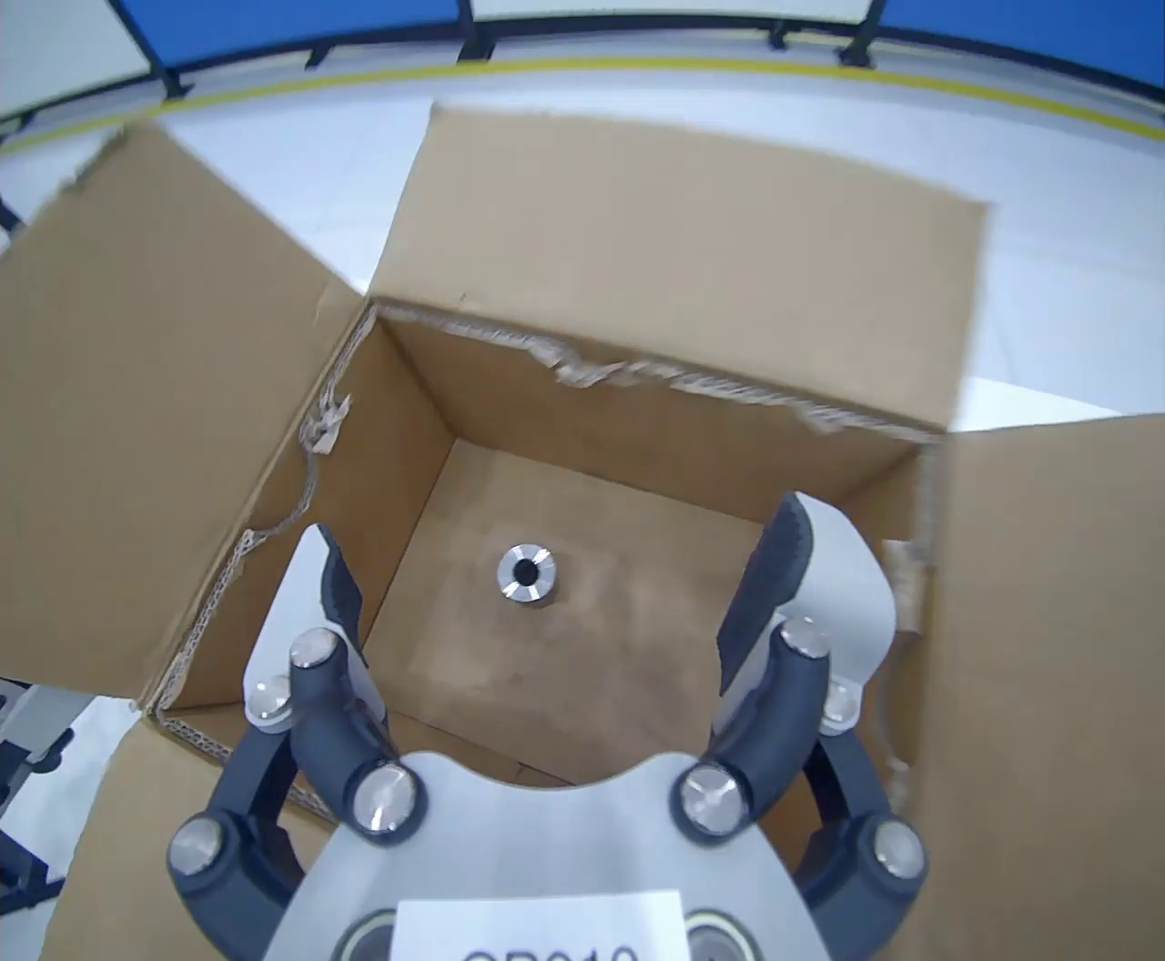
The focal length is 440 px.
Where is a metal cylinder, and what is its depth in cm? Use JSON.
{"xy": [528, 571], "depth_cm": 30.5}
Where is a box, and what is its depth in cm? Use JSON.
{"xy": [608, 338], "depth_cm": 22.3}
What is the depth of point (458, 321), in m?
0.240
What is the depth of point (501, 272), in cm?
23.6
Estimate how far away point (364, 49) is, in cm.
175.7
